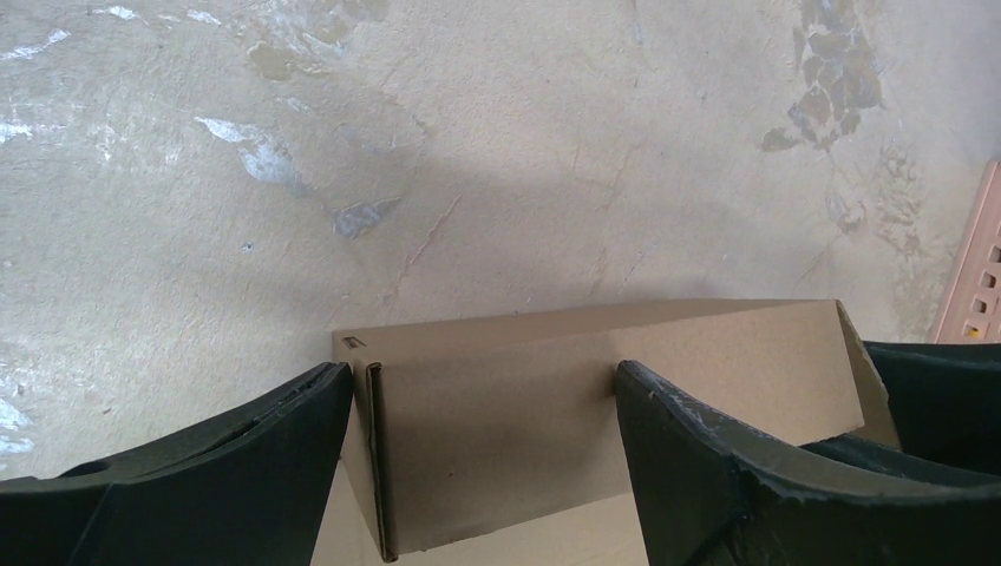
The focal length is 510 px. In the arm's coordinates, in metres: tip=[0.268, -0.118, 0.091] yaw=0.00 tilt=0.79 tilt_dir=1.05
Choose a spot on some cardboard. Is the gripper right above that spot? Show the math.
Cardboard: pixel (484, 445)
Going straight down, the gripper lands at: (481, 373)
Offset right in the image ≈ -0.006 m
Offset up in the image ≈ -0.015 m
Image right, in the arm's axes = (cos(yaw), sin(yaw)) = (cos(0.00), sin(0.00)) = (1.000, 0.000)
Image up, in the arm's axes = (-sin(yaw), cos(yaw)) = (0.000, 1.000)
Move = offset right × image right + offset up × image up = -0.006 × (1.000, 0.000) + (-0.015) × (0.000, 1.000) = (-0.006, -0.015) m
Target = tip + move = (0.268, -0.118) + (-0.006, -0.015) = (0.262, -0.133) m
Length of the move = √((-0.006)² + (-0.015)²) = 0.016 m
Lined up (within 0.02 m)? 0.016 < 0.02, so yes
